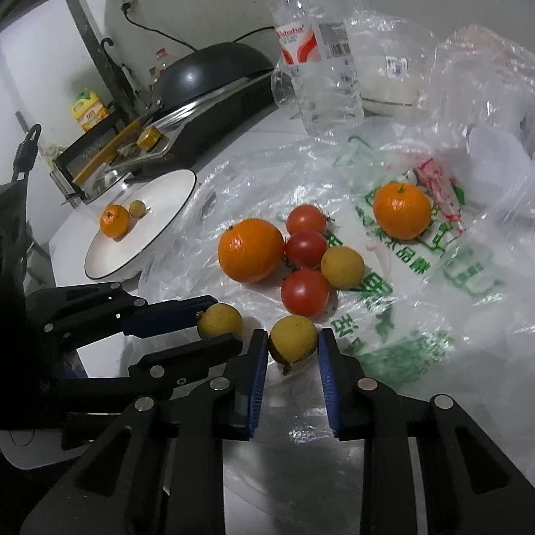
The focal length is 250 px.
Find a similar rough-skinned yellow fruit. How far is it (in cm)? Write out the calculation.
Location: (294, 335)
Edges: (278, 320), (305, 357)
Size in pixels = √((305 − 278)² + (357 − 320)²) = 46 px
Physical size ≈ 2.2 cm
Distance from the camera = focal length × physical size / size in pixels = 250 × 2.2 / 46 = 12.0 cm
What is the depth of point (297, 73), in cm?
19.9
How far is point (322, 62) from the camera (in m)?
0.18
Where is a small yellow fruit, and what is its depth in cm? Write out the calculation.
Location: (342, 264)
Edges: (321, 267), (364, 267)
Size in pixels = 364 − 321 = 43 px
Physical size ≈ 2.5 cm
Distance from the camera = focal length × physical size / size in pixels = 250 × 2.5 / 43 = 14.5 cm
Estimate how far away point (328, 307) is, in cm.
15.0
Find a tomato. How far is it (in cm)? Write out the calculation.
Location: (305, 288)
Edges: (281, 288), (328, 296)
Size in pixels = √((328 − 281)² + (296 − 288)²) = 48 px
Physical size ≈ 2.7 cm
Distance from the camera = focal length × physical size / size in pixels = 250 × 2.7 / 48 = 14.1 cm
